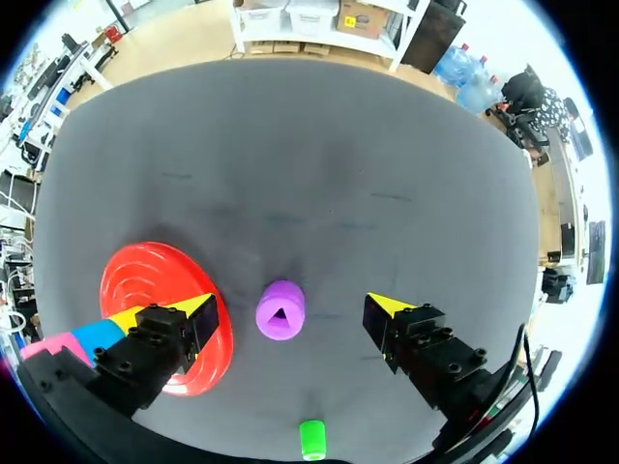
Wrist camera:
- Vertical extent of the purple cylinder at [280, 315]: 5.6cm
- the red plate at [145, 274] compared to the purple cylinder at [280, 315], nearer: The purple cylinder
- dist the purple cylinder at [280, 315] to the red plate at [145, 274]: 13.4cm
